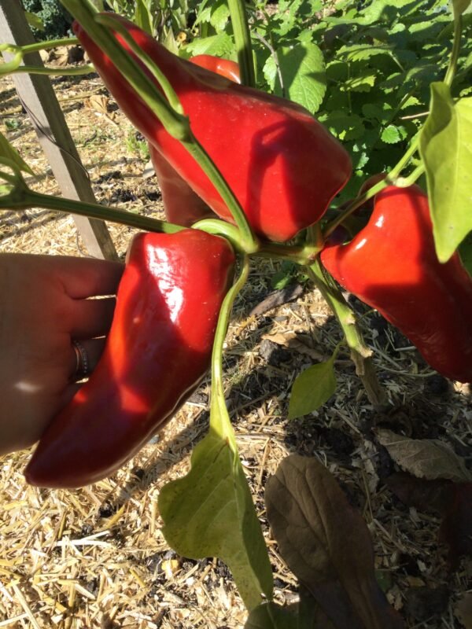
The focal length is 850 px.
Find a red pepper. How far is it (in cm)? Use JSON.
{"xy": [238, 141], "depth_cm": 43.1}
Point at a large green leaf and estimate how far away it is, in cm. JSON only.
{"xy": [217, 518], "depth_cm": 42.0}
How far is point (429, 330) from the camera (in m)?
0.509
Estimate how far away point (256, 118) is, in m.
0.427
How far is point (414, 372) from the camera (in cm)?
66.9
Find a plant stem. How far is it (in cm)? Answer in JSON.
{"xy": [216, 362], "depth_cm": 43.4}
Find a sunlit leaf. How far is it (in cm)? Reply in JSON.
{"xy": [299, 75], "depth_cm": 54.9}
